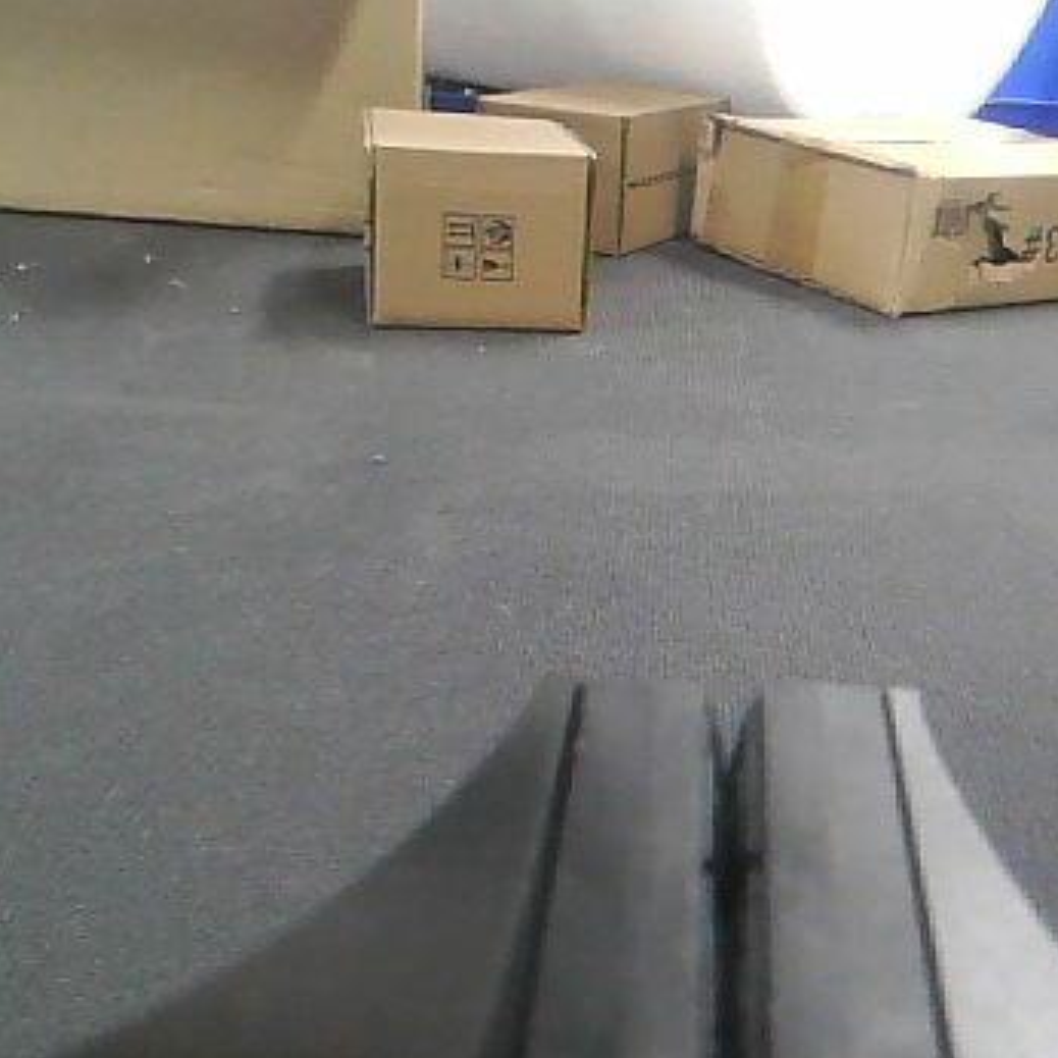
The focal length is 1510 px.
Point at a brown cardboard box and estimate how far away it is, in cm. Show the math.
Location: (475, 197)
Endpoints: (372, 218), (586, 222)
Apparent size = √((586 − 372)² + (222 − 218)²) = 214 px
Real size ≈ 10.8 cm
Depth = focal length × real size ÷ apparent size = 1510 × 10.8 ÷ 214 = 76.2 cm
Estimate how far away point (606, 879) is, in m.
0.089
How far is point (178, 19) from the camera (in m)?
0.931
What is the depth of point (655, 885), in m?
0.089
